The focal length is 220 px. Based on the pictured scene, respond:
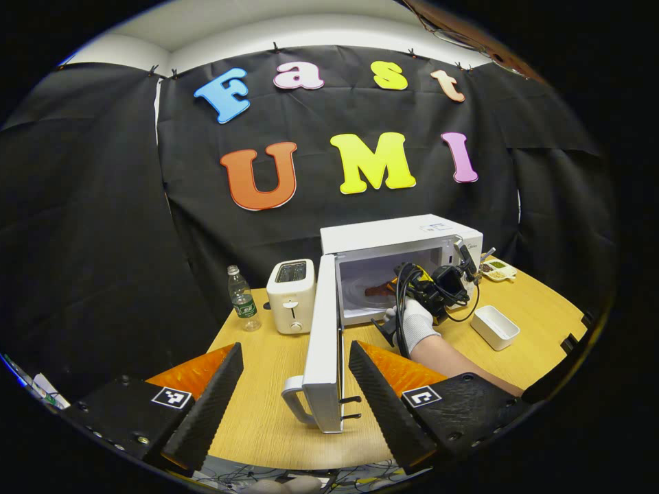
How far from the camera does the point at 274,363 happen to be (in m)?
0.46

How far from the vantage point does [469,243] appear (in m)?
0.50

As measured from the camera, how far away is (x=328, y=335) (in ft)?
0.73

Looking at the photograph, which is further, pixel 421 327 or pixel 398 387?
pixel 421 327

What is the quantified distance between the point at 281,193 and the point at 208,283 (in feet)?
1.89

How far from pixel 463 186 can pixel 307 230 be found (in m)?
0.85

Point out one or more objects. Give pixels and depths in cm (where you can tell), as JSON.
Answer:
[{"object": "white microwave", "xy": [406, 237], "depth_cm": 55.2}, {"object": "water bottle", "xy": [241, 300]}, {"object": "white rectangular dish", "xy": [495, 326]}, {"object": "white toaster", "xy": [291, 296], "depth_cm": 53.0}]

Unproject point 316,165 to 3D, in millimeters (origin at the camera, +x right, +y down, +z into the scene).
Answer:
(-46, -401, 884)

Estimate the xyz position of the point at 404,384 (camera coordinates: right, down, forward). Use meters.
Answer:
(0.041, 0.077, 0.085)

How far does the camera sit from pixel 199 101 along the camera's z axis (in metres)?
0.67

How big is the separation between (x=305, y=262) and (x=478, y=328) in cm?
57.3

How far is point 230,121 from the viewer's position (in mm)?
754

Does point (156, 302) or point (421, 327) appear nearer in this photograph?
point (421, 327)

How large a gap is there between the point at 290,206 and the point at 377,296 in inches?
21.53

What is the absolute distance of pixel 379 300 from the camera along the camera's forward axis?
24.33 inches

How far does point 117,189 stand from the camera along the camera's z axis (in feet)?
1.59

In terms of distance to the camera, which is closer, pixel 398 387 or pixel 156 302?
pixel 398 387

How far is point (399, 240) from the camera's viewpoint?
529 mm
